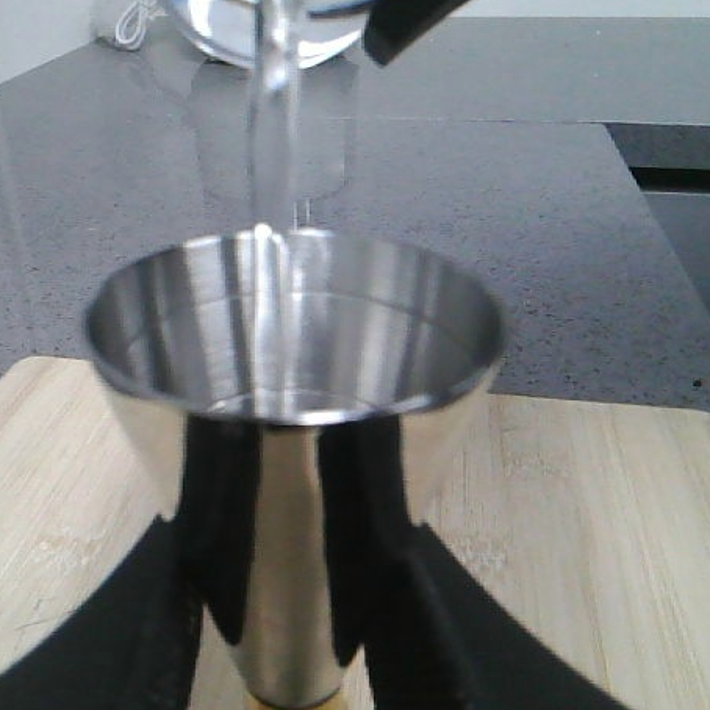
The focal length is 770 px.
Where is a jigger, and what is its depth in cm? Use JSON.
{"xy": [297, 376], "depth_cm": 11.0}
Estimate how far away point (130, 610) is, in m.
0.081
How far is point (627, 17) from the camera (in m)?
1.137
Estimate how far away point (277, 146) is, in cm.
11.2
